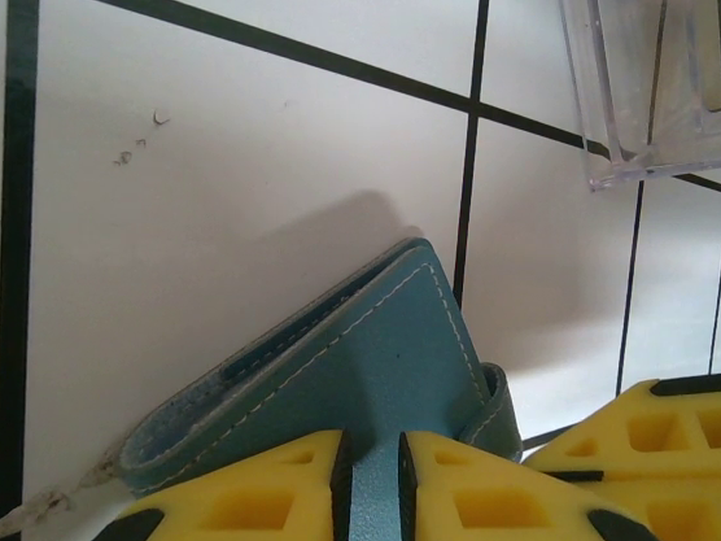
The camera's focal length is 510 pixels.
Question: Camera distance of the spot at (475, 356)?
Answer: 11.6 cm

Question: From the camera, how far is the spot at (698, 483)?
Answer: 8.7 cm

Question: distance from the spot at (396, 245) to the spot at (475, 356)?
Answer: 3.1 cm

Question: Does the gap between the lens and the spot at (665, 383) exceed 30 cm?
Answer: No

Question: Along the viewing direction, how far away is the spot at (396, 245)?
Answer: 12.2 cm

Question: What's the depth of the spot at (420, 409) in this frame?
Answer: 10.6 cm

